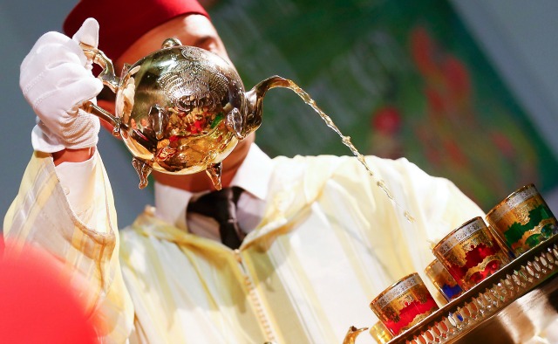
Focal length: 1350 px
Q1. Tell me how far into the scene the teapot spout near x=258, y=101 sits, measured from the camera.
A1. 1.46 meters

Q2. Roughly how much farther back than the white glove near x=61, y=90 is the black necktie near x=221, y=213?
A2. 0.34 meters

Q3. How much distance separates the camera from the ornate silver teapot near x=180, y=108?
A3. 1.39 meters

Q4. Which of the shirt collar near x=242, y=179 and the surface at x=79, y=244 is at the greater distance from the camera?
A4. the shirt collar near x=242, y=179

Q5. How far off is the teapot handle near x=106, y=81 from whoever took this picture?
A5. 1.46 meters

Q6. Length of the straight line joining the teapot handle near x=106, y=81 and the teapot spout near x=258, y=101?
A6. 0.17 meters

